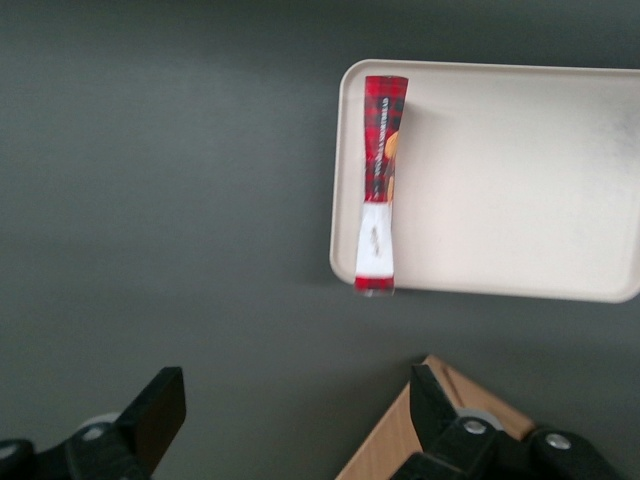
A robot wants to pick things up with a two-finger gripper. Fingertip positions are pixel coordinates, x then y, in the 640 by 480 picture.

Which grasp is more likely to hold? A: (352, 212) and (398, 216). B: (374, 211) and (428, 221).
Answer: A

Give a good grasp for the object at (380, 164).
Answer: [[354, 187], [402, 189]]

